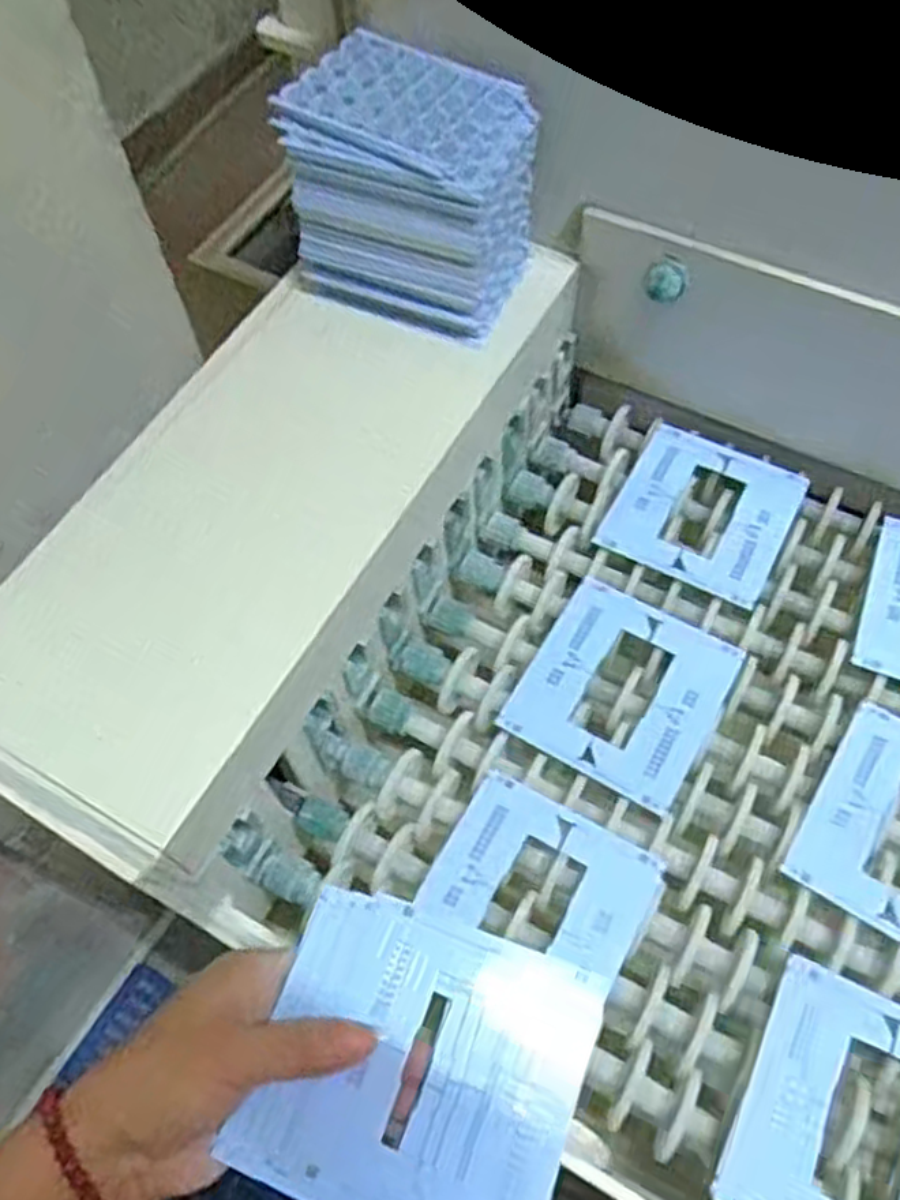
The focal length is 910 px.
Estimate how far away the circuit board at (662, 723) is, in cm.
50.3
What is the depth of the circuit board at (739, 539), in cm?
56.0
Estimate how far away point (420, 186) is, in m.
0.449
